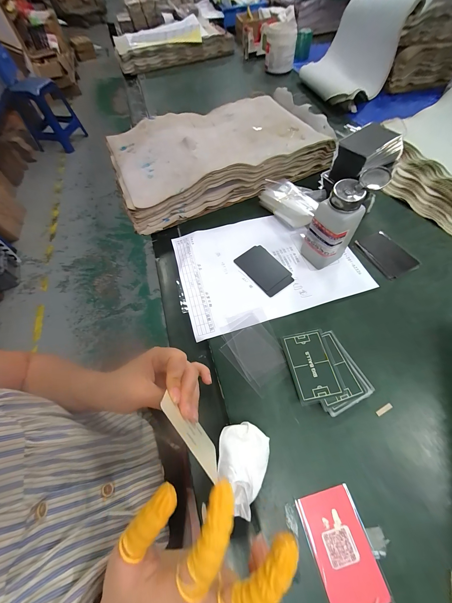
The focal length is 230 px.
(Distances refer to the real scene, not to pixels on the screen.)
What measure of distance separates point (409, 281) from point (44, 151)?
9.407 feet

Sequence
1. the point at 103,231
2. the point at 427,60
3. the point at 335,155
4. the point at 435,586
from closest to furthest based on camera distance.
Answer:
the point at 435,586 → the point at 335,155 → the point at 427,60 → the point at 103,231

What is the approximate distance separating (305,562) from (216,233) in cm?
44.7

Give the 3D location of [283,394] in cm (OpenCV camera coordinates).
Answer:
(7.4, 11.8, 29.3)

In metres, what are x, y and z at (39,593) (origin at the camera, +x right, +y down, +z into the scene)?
(-0.137, 0.214, 0.170)

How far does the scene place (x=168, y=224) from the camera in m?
0.444

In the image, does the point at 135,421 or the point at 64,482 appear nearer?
the point at 64,482

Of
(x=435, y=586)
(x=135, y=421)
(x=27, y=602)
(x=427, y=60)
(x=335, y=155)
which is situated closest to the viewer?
(x=27, y=602)

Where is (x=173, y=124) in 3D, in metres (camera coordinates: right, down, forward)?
(-0.112, -0.382, 0.493)

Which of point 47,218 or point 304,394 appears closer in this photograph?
point 304,394

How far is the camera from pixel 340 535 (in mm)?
229

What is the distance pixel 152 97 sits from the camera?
31.73 inches

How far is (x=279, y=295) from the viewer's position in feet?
1.200

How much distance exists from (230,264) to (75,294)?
4.092 feet

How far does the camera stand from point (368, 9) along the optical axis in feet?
2.218

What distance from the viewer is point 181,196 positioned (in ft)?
1.353

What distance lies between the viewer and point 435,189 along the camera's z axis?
44.2cm

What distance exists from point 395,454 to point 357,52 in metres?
1.117

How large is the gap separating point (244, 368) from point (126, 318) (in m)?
1.101

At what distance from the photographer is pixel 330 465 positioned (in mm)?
255

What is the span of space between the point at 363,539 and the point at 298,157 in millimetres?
567

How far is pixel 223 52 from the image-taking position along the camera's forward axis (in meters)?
0.936

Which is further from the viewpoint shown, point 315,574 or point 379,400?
point 379,400
